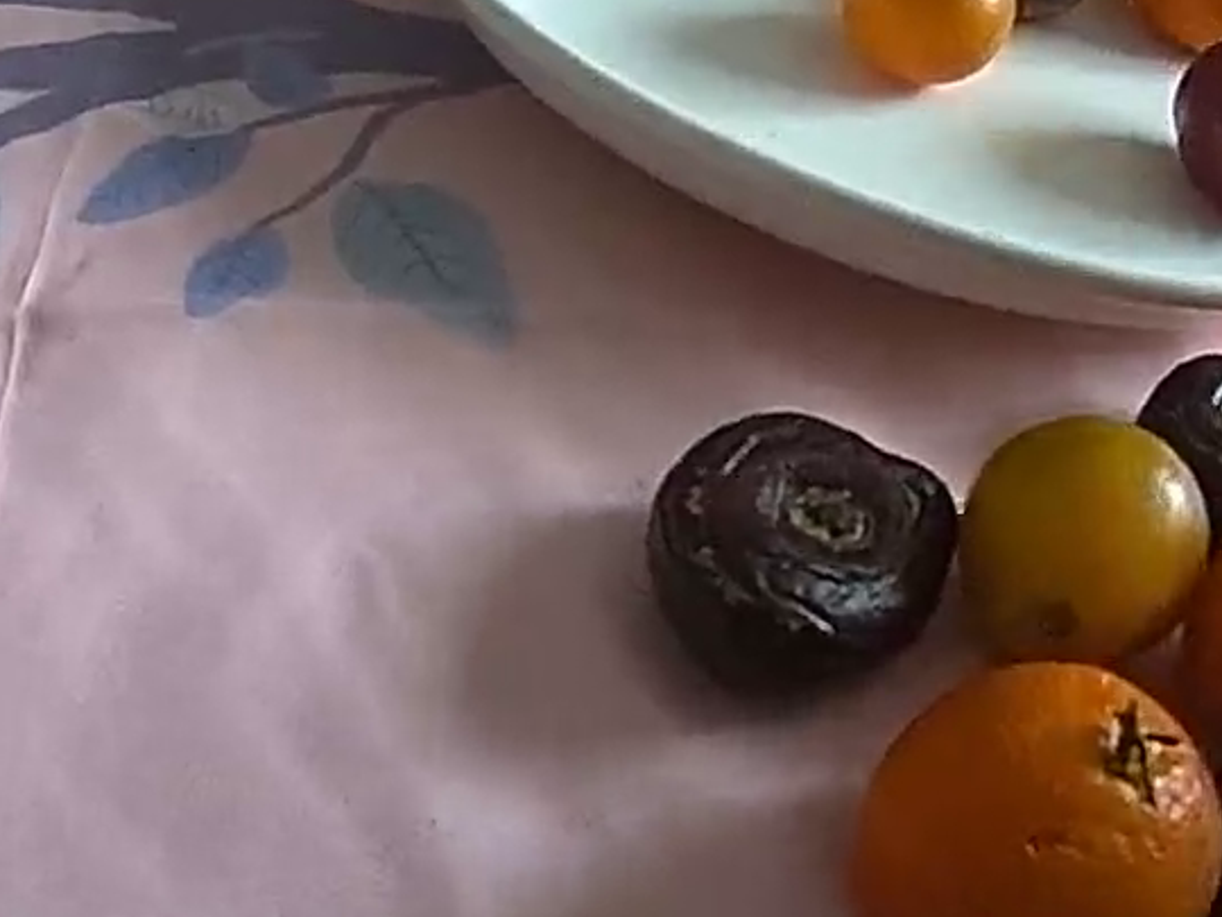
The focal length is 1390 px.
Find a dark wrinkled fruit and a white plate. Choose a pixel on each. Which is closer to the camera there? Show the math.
Dark wrinkled fruit: pixel (799, 553), depth ≈ 18.1 cm
White plate: pixel (1026, 184), depth ≈ 26.4 cm
Depths: 18.1 < 26.4
Answer: dark wrinkled fruit
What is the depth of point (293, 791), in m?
0.17
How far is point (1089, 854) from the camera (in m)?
0.14
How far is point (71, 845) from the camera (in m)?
0.16
